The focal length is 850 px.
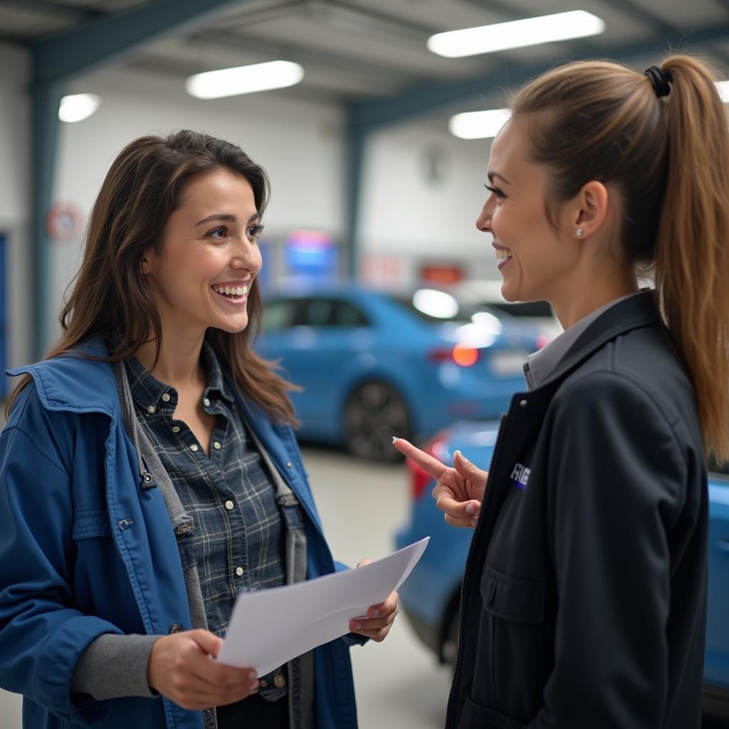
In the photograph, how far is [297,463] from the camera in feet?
6.28

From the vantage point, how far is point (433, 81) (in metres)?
13.4

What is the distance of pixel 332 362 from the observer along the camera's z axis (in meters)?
7.57

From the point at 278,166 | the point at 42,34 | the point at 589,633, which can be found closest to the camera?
the point at 589,633

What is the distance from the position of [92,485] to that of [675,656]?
3.18ft

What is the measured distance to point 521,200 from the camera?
131 centimetres

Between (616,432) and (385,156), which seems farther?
(385,156)

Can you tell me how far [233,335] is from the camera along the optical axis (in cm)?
199

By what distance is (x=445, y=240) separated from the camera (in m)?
16.9

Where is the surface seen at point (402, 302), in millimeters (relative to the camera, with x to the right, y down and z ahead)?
(335, -542, 7461)

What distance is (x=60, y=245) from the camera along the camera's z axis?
1089cm

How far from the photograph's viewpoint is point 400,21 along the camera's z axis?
1014 centimetres

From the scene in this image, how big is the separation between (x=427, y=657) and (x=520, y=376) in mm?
3640

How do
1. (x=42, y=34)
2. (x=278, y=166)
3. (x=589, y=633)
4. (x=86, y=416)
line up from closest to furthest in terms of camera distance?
(x=589, y=633), (x=86, y=416), (x=42, y=34), (x=278, y=166)

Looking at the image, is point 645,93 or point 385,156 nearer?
point 645,93

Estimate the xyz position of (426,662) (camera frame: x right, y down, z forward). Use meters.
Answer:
(0.27, 1.29, 3.66)

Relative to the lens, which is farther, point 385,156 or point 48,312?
point 385,156

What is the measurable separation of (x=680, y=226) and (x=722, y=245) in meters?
0.08

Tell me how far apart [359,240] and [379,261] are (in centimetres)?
82

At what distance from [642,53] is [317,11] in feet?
14.1

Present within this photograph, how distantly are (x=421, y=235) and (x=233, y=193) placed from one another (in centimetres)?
1475

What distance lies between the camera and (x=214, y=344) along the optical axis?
1.99m

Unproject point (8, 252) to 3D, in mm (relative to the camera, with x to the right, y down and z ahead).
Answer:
(-4476, -1408, 10641)
